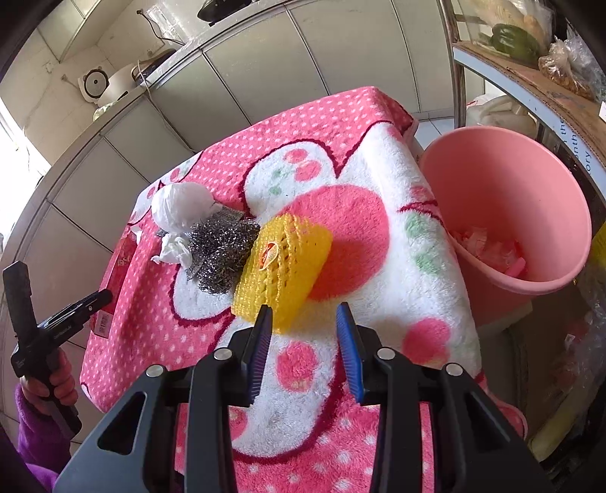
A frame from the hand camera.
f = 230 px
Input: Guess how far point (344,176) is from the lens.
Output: About 207 millimetres
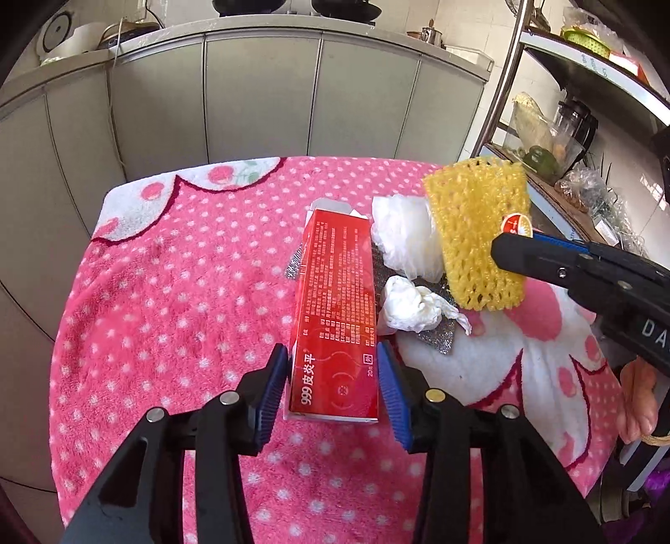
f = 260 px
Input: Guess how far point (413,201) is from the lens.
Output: About 152 millimetres
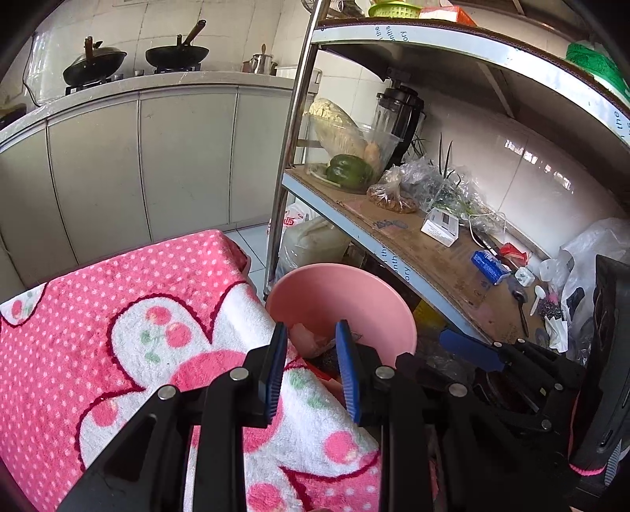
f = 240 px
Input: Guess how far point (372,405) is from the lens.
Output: About 66 millimetres
